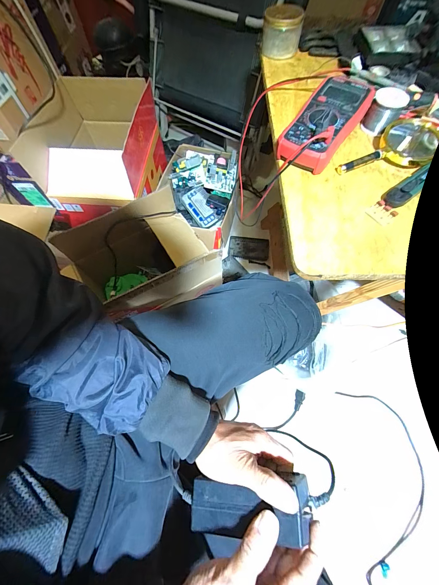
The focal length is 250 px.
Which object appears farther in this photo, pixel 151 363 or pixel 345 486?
pixel 345 486

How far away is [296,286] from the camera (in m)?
0.403

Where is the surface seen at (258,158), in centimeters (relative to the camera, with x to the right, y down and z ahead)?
(16.4, -55.8, 104.1)

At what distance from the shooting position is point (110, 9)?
3.308 feet

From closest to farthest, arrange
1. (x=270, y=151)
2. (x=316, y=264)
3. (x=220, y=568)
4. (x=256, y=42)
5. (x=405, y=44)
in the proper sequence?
1. (x=220, y=568)
2. (x=316, y=264)
3. (x=405, y=44)
4. (x=256, y=42)
5. (x=270, y=151)

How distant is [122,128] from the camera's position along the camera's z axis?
91.3 cm

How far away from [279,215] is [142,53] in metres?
0.826

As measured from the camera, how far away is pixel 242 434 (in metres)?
0.296

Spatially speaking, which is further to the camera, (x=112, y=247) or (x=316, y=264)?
(x=112, y=247)

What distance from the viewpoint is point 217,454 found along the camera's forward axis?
0.283 m

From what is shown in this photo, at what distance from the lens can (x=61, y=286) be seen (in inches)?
11.42

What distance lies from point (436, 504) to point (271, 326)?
78.4 cm

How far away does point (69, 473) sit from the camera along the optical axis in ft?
0.910

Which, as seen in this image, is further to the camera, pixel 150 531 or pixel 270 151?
pixel 270 151

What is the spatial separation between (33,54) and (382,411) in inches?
56.06

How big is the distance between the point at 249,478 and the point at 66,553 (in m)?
0.202

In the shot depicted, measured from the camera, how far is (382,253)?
1.105ft

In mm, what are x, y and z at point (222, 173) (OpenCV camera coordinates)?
(11, -428, 900)

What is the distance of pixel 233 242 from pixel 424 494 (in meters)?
0.961

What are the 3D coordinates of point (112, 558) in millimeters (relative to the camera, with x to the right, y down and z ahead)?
(-119, 296, 278)

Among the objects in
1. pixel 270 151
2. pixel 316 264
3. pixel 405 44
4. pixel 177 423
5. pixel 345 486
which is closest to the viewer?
pixel 177 423

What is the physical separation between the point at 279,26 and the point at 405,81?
0.920 ft

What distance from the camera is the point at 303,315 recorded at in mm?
380
